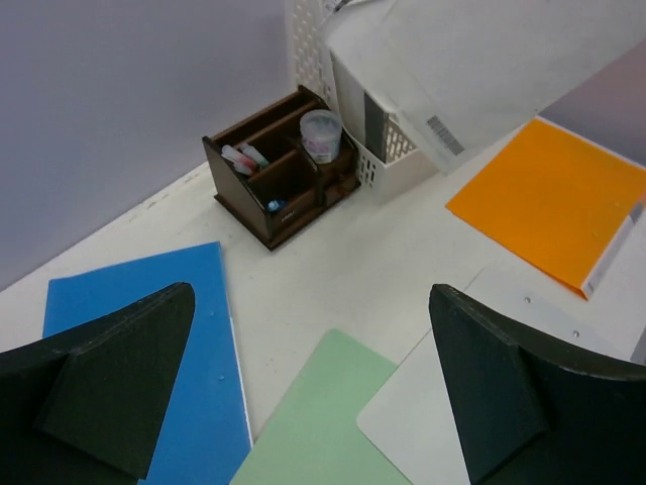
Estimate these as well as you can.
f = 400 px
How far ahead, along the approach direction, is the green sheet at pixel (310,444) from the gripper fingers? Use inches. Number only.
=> 1.1
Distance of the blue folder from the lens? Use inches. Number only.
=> 17.4
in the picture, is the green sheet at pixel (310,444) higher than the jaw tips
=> no
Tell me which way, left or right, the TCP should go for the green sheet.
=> left
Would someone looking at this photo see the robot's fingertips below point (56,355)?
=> no
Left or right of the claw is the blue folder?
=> left
